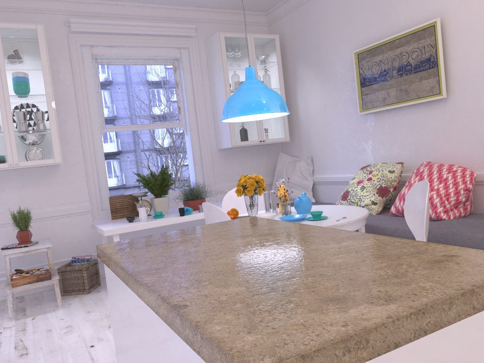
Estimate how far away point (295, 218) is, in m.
2.908
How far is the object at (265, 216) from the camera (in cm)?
299.2
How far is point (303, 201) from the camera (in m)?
3.131
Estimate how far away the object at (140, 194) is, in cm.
431.8
